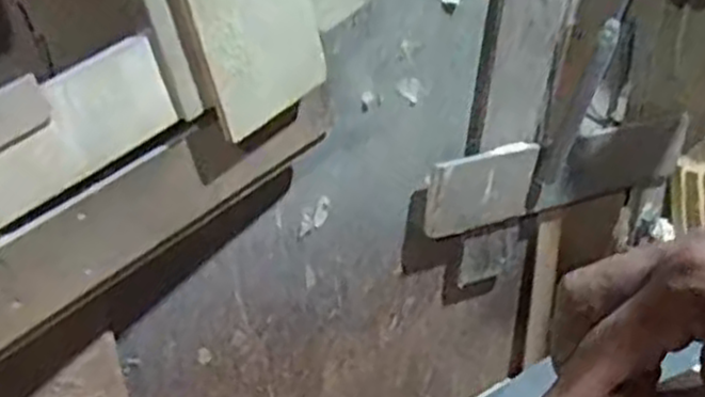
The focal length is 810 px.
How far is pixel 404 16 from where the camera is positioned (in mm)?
912

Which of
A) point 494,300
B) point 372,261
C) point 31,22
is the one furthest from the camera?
point 494,300

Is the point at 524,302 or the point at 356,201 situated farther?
the point at 524,302

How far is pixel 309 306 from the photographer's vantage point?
1.015 metres

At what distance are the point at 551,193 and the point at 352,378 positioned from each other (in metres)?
0.381

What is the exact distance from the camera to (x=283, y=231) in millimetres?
924

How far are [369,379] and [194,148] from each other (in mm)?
552

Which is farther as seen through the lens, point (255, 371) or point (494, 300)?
point (494, 300)

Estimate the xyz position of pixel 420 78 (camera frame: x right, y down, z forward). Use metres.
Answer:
(0.081, -0.142, 0.966)

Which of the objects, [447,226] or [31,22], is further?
[447,226]

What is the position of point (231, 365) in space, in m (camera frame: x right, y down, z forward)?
(-0.149, 0.206, 0.990)

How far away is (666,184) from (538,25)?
1.405 ft

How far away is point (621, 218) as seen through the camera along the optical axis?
1.292 m

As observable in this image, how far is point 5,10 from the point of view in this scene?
65.2cm

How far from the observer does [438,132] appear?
1015 millimetres

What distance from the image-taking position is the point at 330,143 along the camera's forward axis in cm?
91.0

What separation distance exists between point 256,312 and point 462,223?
296 mm

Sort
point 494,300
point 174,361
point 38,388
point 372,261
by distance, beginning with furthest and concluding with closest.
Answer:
point 494,300 > point 372,261 > point 174,361 > point 38,388

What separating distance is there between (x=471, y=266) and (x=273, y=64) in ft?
1.760

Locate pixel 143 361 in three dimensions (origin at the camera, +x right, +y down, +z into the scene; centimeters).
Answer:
(-23.8, 18.5, 91.1)

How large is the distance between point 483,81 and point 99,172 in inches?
21.40

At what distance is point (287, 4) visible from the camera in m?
0.697

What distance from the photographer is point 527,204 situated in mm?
1129
